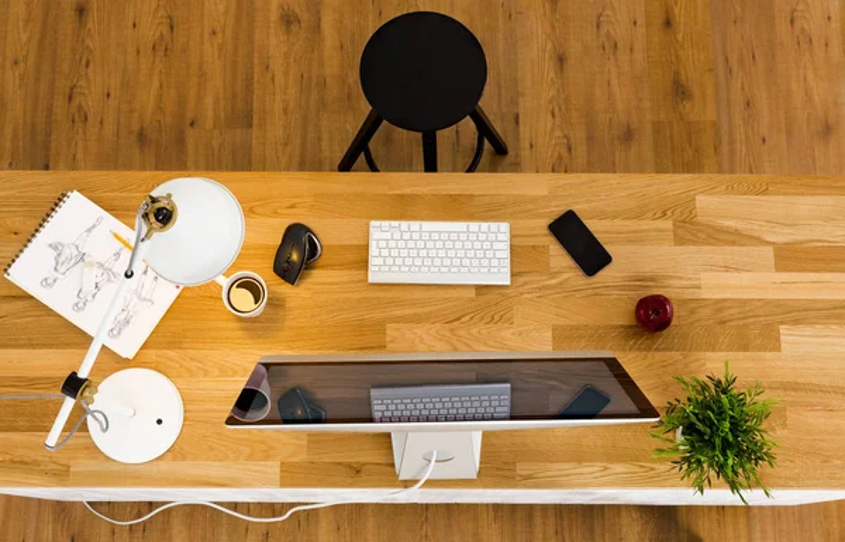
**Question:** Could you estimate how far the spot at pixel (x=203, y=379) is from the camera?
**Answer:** 1.79 metres

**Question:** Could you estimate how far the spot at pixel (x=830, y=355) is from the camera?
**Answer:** 1.83 metres

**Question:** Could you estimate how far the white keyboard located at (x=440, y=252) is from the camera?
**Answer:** 1.85 metres

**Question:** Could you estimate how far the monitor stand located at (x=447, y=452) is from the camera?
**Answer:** 1.71 metres

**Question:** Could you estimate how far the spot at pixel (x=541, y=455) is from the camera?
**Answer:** 1.76 metres

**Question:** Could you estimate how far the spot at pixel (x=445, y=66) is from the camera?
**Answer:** 2.07 metres

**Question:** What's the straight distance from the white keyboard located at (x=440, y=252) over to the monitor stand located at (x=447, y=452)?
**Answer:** 0.41 metres

